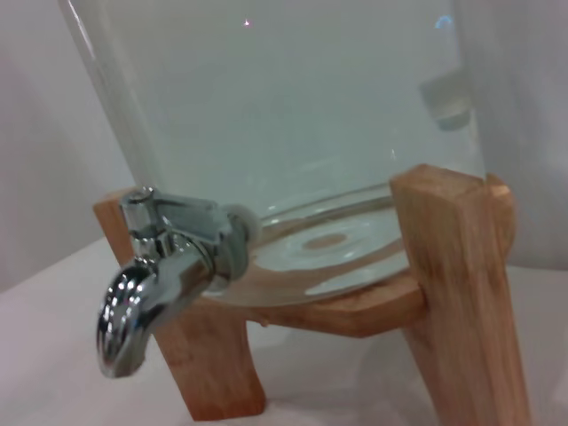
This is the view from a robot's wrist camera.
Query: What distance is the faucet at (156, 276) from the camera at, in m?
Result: Looks like 0.186 m.
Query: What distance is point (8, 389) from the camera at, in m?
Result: Looks like 0.416 m.
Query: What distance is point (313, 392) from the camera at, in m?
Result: Looks like 0.319 m.
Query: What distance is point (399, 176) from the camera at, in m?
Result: Looks like 0.184 m.
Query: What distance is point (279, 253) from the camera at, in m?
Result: Looks like 0.254 m.
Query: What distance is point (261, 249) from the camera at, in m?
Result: Looks like 0.264 m.
